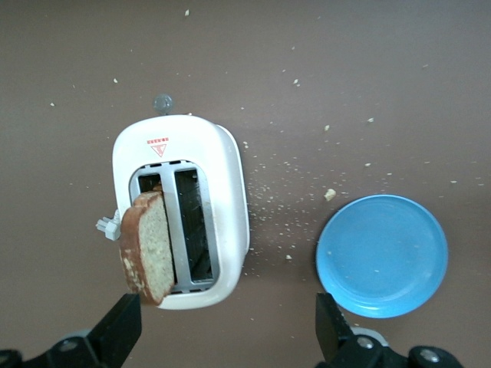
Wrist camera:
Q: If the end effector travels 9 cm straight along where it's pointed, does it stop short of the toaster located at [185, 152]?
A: Yes.
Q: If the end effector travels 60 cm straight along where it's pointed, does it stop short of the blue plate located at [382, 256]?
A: No.
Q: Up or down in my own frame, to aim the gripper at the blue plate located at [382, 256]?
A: Down.
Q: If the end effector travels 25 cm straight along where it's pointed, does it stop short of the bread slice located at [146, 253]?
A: No.
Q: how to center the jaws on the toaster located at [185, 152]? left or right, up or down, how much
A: 5.7 cm left, 8.5 cm up.
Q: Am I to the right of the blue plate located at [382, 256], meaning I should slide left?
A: No.
